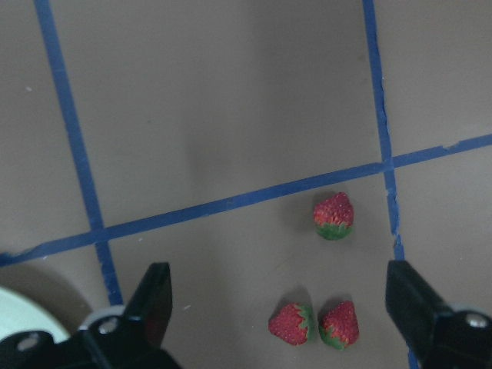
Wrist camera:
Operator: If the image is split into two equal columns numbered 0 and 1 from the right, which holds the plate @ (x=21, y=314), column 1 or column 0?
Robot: Column 1
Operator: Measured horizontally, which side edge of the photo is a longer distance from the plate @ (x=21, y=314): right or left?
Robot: Right
